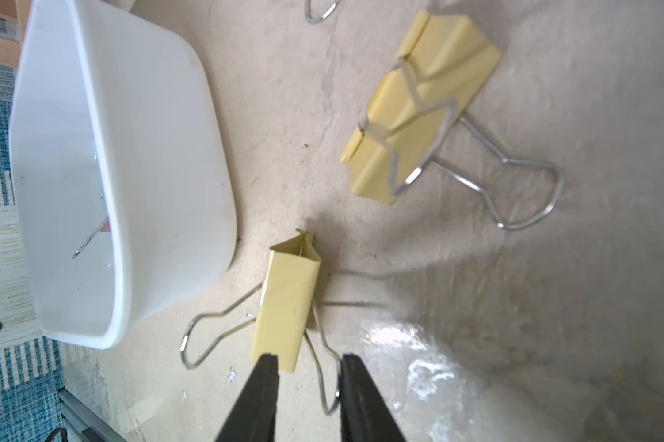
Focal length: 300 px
Question: From the tips of the fingers, how far forward along the approach axis is the yellow clip at (x=287, y=304) (cm)?
Answer: ~2.4 cm

Question: Please give the horizontal and the vertical move that line up the jaws with the yellow clip at (x=287, y=304). In cm, please.
Answer: 0.9 cm left / 0.5 cm up

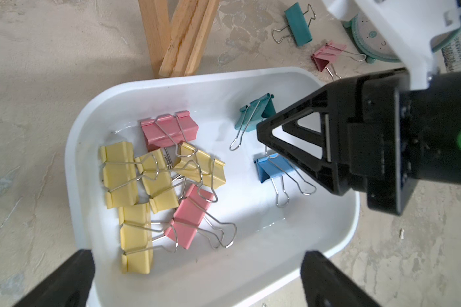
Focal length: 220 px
Question: From the tips of the fingers, how far forward along the approach axis is the storage box at (x=236, y=268) (cm)?
Answer: ~6.5 cm

Question: Please give the horizontal and the vertical move that line up the jaws with the storage box at (x=236, y=268). In cm, please.
Answer: 3.2 cm right / 10.2 cm down

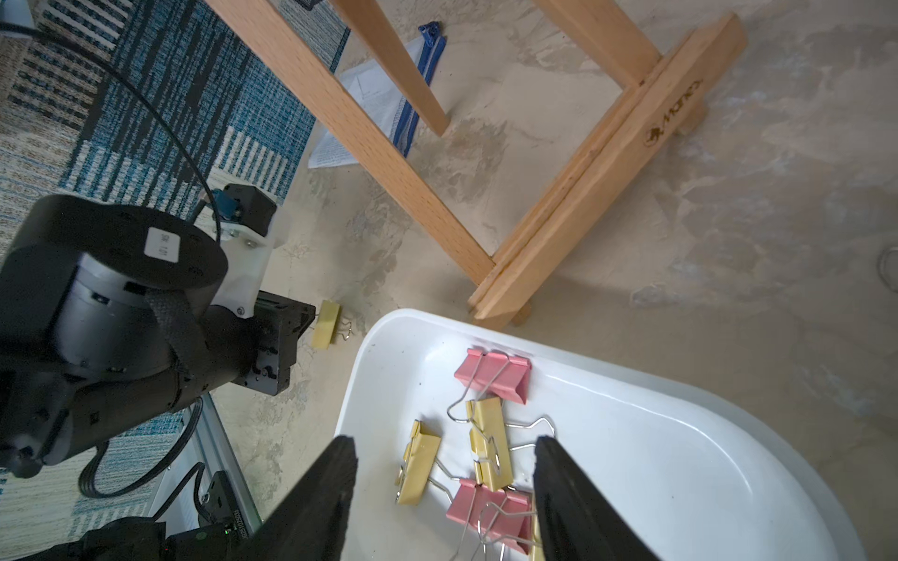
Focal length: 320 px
Question: From the tips of the fingers, how far forward along the approach axis is the yellow binder clip at (x=324, y=324) (cm)?
Answer: ~24.5 cm

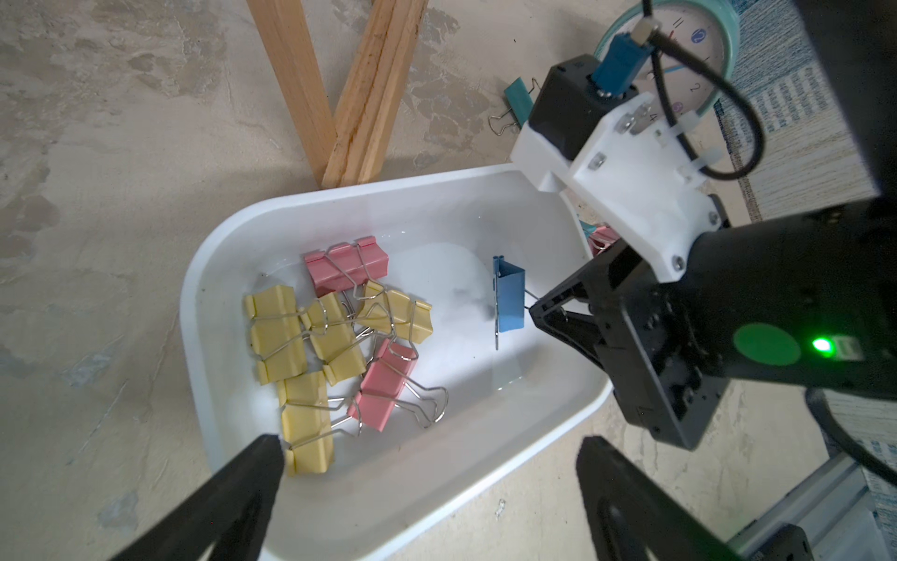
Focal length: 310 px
Question: From the tips of the fingers, how far forward along the approach axis is the white storage box at (x=461, y=379) (cm)?
Answer: ~11.4 cm

